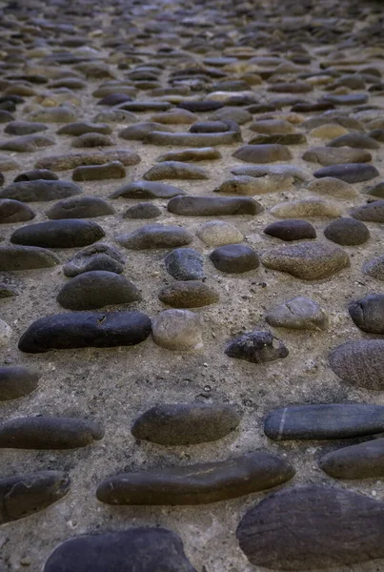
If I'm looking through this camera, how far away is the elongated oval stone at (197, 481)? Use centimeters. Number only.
69
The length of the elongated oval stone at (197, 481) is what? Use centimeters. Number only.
17
